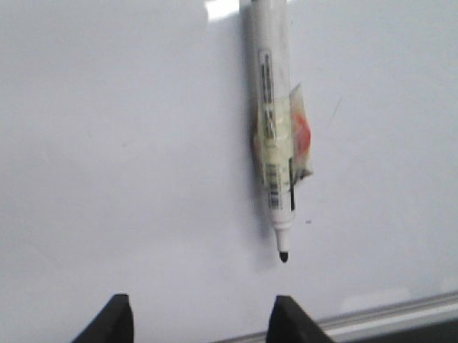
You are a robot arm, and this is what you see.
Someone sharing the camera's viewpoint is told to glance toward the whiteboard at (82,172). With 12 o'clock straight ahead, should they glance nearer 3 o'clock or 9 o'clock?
9 o'clock

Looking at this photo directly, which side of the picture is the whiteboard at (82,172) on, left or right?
left

